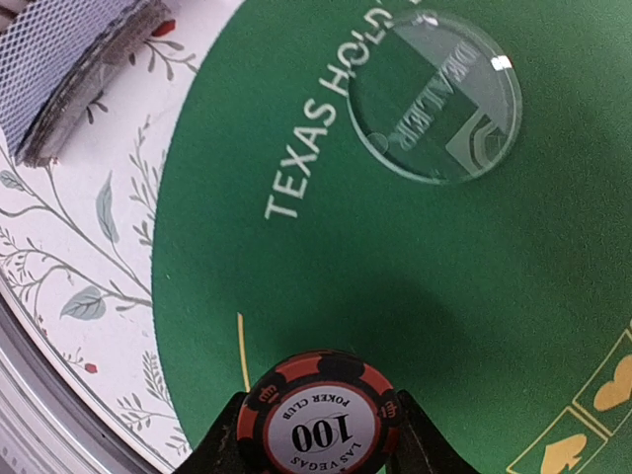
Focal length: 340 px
Looking at this photo, what's the depth of the spot at (36, 279) in cm? No need to be exact.
Answer:
Approximately 12 centimetres
How much distance separates the camera from the spot at (410, 198) in cm? No need to be exact.
Answer:
Approximately 11 centimetres
Estimate the distance from the camera to the spot at (156, 201). [cm] No need to be exact.
Answer:
Approximately 12 centimetres
Give me the depth of the spot at (449, 184). [cm] No need to be exact.
Answer:
Approximately 11 centimetres
Please tell me the depth of the spot at (340, 416) as seen from the camera. [cm] No need to be exact.
Answer:
Approximately 7 centimetres
